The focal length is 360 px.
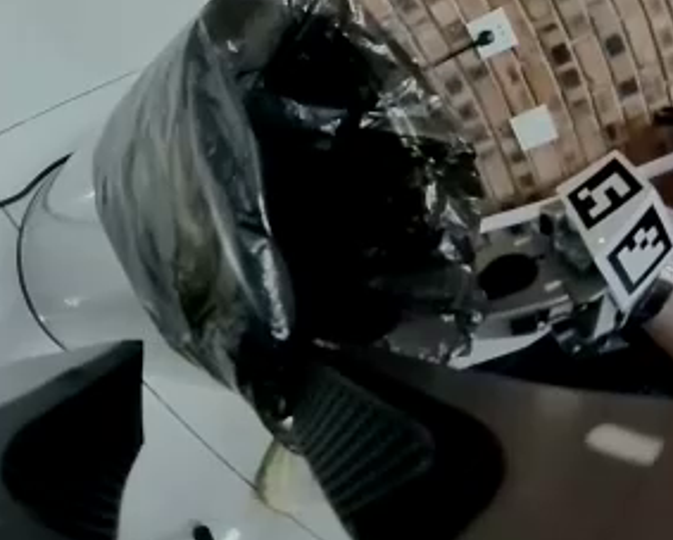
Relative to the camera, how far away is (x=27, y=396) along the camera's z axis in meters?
0.047

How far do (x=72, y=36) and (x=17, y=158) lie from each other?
0.634 feet

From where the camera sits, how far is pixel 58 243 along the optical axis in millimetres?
291

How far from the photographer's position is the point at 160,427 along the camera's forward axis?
1.238 feet

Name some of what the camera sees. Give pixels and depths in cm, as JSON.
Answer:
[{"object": "round white wastebasket", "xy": [58, 246], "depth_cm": 29.2}]

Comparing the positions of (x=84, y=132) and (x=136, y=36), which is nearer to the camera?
(x=84, y=132)

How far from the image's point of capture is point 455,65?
2.516ft

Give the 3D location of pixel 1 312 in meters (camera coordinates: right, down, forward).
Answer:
(-0.293, 0.060, 0.242)

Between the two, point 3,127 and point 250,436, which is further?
point 250,436

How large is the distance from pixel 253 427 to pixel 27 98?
0.508m

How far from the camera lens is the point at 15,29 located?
9.33 inches

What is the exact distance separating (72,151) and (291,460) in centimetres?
50.6

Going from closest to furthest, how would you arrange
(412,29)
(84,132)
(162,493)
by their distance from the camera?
1. (84,132)
2. (162,493)
3. (412,29)

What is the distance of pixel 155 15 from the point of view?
418 mm

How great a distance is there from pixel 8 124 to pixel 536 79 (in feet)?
3.208

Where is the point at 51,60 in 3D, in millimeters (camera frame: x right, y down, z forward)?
(-323, -236, 279)

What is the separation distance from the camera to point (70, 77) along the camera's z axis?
30.2 cm

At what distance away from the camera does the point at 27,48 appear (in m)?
0.253
